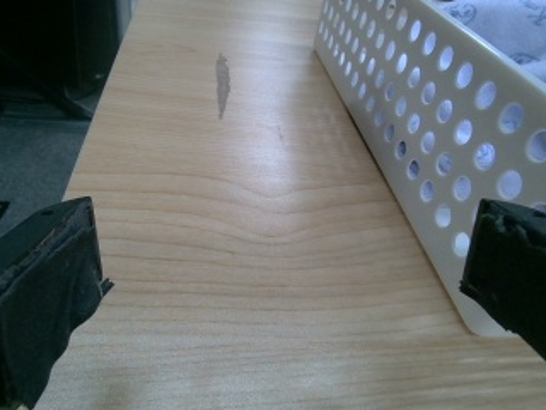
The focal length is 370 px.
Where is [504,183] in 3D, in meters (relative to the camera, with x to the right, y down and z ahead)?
(0.074, -0.007, 0.125)

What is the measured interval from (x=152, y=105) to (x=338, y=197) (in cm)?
12.0

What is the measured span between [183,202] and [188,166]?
2.5cm

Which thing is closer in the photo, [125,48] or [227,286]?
[227,286]

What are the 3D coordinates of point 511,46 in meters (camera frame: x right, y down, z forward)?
(0.128, -0.085, 0.209)

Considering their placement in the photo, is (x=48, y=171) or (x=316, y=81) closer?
(x=316, y=81)

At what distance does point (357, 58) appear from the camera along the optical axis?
0.234 m

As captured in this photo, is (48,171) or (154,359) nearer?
(154,359)

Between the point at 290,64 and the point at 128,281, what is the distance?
0.225 m

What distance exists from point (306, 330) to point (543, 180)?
0.085 meters

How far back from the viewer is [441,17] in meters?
0.154

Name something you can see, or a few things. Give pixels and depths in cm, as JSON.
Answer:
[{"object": "cloth", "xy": [531, 43], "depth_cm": 20.4}]

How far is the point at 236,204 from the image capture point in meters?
0.168

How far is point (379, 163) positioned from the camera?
0.681 feet

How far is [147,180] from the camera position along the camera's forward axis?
167mm

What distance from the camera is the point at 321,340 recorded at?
0.129 metres

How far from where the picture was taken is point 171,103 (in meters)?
0.218

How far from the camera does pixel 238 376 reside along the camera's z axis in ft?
0.372
